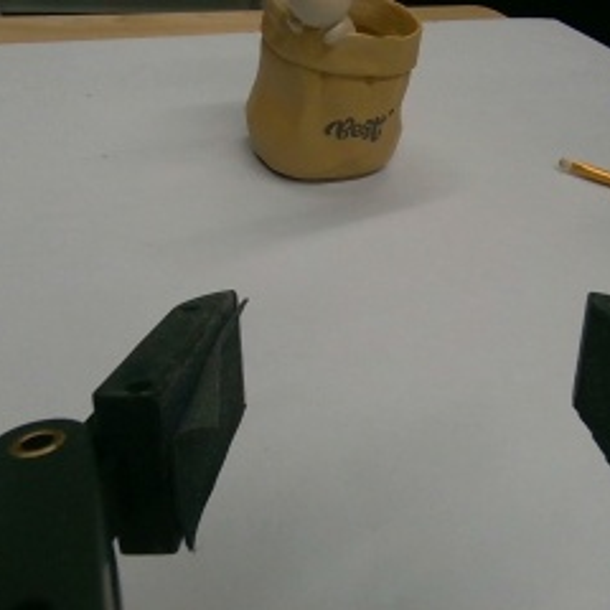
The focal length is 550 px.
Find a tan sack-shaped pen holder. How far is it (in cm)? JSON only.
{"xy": [329, 87], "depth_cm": 25.9}
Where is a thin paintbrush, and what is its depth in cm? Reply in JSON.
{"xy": [585, 171], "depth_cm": 36.1}
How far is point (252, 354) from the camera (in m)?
0.207
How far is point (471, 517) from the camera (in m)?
0.178
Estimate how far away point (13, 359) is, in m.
0.185
